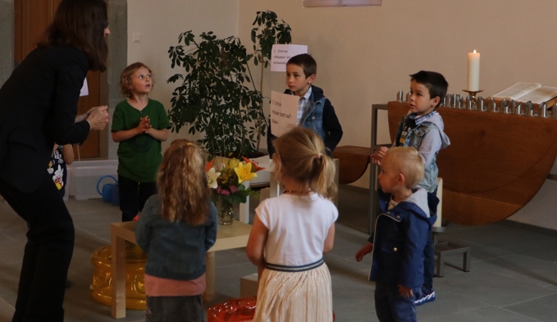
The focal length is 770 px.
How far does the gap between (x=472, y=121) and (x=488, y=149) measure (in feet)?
0.72

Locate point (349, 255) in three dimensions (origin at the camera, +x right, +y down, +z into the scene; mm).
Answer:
(465, 617, 4982)

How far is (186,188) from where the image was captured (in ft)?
9.08

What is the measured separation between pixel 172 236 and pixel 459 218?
2.45 meters

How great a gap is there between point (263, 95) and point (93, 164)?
2422 mm

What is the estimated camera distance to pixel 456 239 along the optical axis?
5464 millimetres

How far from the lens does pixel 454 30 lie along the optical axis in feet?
20.8

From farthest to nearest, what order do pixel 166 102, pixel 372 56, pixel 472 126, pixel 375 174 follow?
pixel 166 102 > pixel 372 56 > pixel 375 174 > pixel 472 126

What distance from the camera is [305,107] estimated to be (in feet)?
14.7

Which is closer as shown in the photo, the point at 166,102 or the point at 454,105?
the point at 454,105

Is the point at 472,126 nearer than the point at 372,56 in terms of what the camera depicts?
Yes

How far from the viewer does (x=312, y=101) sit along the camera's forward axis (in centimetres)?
451

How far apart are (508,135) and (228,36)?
16.8 ft

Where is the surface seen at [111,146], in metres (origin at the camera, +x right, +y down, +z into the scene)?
(-1.80, -0.15, 8.33)

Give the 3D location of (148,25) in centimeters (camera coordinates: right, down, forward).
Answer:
(-142, -148, 841)

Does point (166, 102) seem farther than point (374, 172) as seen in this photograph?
Yes

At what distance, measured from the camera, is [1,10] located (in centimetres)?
738

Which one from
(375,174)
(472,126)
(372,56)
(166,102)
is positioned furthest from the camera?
(166,102)

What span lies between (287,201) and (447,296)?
1950 millimetres

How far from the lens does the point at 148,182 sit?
4.50 metres

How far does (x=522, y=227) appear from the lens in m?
5.97

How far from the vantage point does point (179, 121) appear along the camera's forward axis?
25.4ft

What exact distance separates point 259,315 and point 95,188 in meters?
4.61
